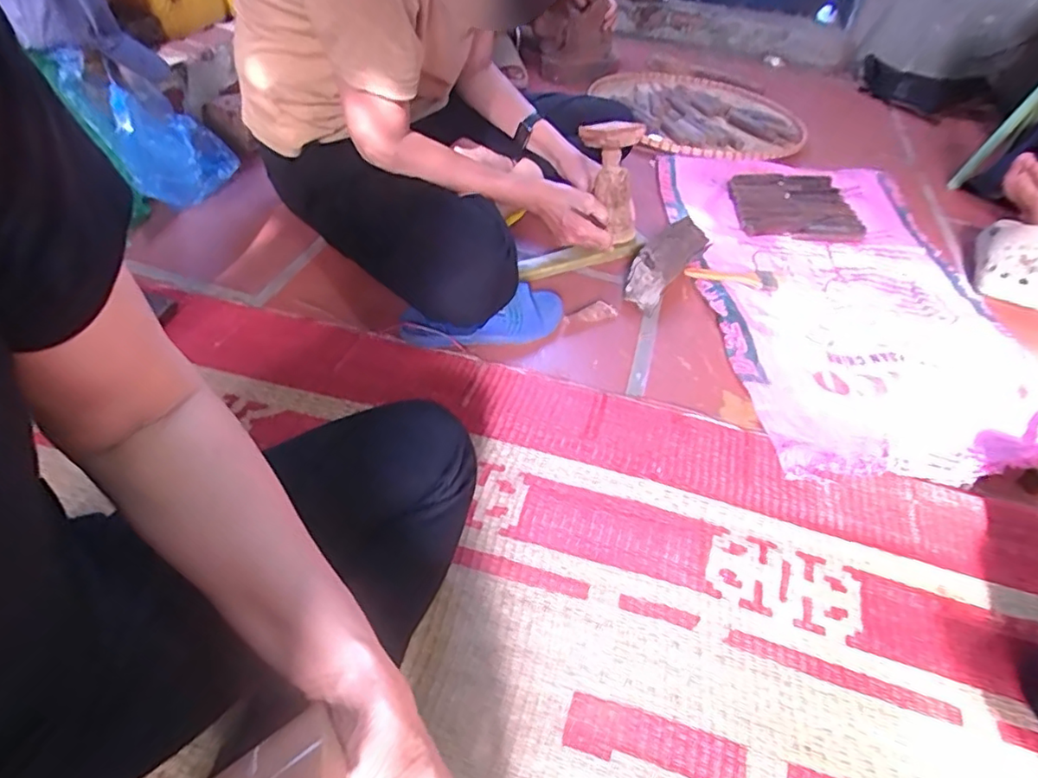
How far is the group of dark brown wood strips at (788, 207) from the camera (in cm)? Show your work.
Edge pixels: (734, 209), (854, 211)
Real size ≈ 22.5 cm
Size in the image = sqrt((854 - 734)^2 + (211 - 209)^2) = 120 px
Focal length ≈ 590 px
Depth = focal length * real size / size in the image = 590 * 22.5 / 120 = 110.6 cm
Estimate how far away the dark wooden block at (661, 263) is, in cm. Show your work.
Edge pixels: (694, 223), (627, 300)
Real size ≈ 15.8 cm
Size in the image = sqrt((694 - 627)^2 + (300 - 223)^2) = 102 px
Depth = focal length * real size / size in the image = 590 * 15.8 / 102 = 91.4 cm
